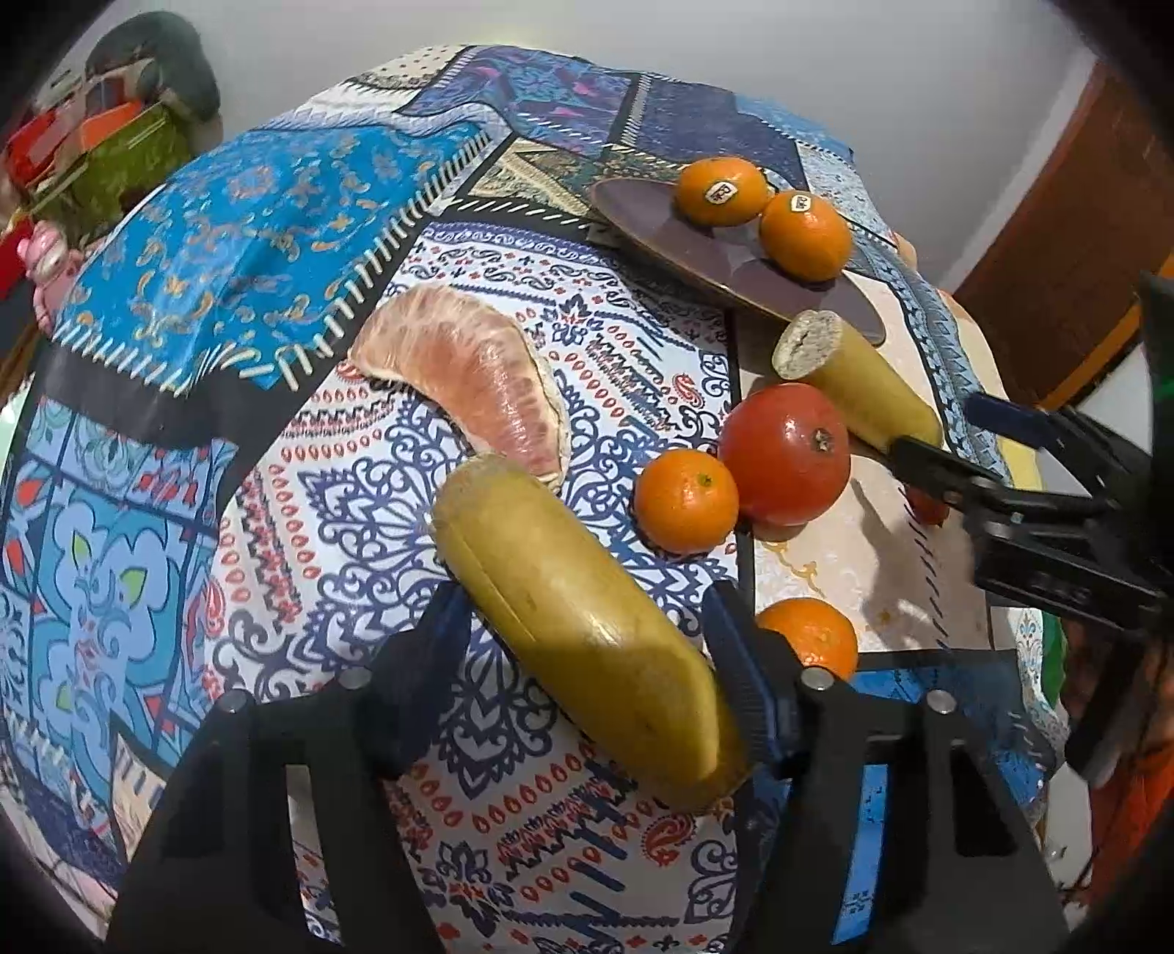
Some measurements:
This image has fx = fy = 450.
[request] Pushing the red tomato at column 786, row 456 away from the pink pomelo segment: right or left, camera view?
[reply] right
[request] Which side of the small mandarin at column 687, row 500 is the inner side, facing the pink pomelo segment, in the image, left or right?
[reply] left
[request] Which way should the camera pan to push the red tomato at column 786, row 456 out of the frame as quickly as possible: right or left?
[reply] left
